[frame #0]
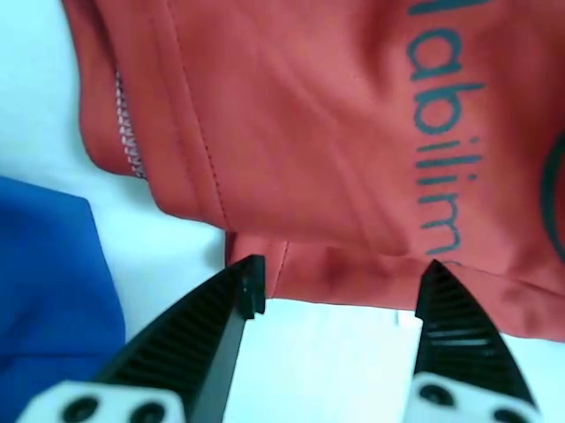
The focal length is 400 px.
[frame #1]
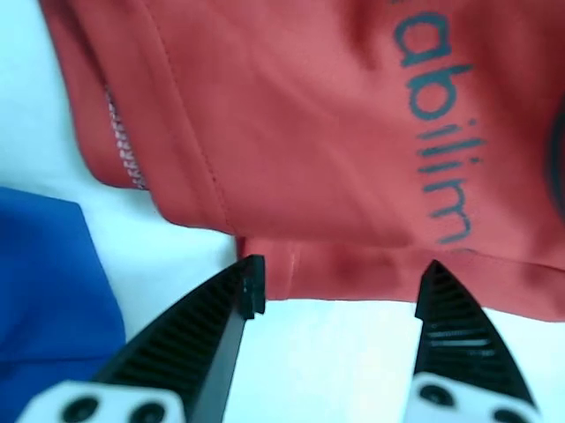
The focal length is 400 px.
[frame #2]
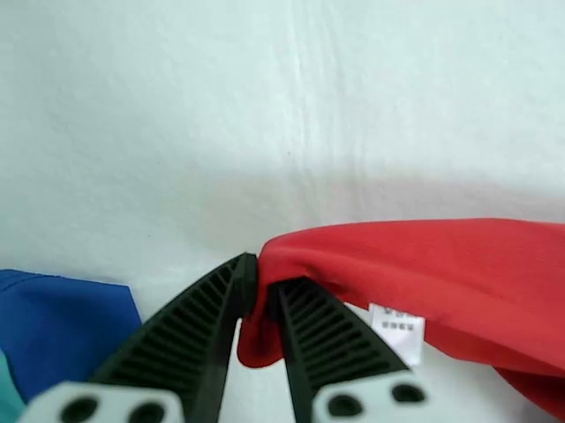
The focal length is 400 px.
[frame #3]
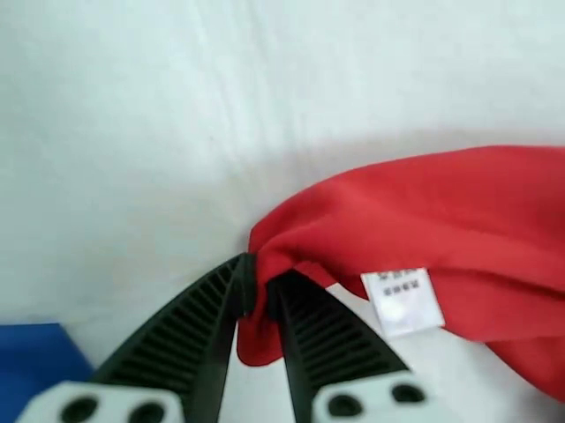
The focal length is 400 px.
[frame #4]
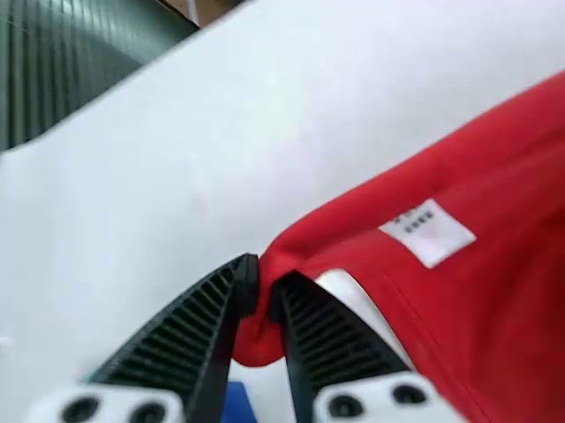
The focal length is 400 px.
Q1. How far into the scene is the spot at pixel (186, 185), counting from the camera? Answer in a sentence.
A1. From the viewpoint of this photo, the spot at pixel (186, 185) is 35.0 cm away.

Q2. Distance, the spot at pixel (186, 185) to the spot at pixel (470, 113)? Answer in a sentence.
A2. Measured point to point, the spot at pixel (186, 185) and the spot at pixel (470, 113) are 22.9 cm apart.

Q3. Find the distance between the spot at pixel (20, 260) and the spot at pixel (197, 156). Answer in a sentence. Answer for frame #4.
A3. distance from the spot at pixel (20, 260) to the spot at pixel (197, 156) is roughly 24.4 cm

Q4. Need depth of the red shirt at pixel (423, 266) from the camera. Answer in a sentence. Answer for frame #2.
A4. The depth of the red shirt at pixel (423, 266) is 13.2 cm.

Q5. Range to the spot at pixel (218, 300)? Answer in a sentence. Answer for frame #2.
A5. In camera coordinates, the spot at pixel (218, 300) has a depth of 11.1 cm.

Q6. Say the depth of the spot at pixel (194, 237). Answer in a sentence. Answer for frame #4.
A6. The camera depth at the spot at pixel (194, 237) is 33.6 cm.

